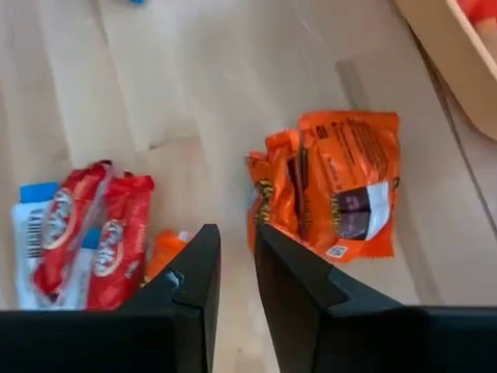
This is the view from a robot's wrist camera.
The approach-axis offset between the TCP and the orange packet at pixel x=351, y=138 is 3 inches.
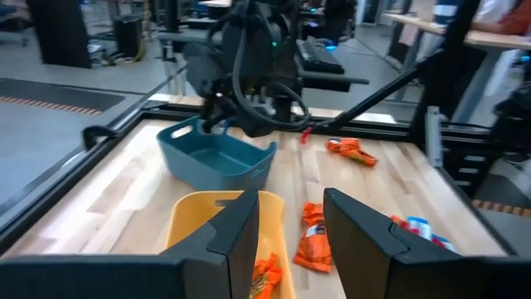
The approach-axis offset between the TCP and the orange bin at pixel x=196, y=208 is 9 inches.
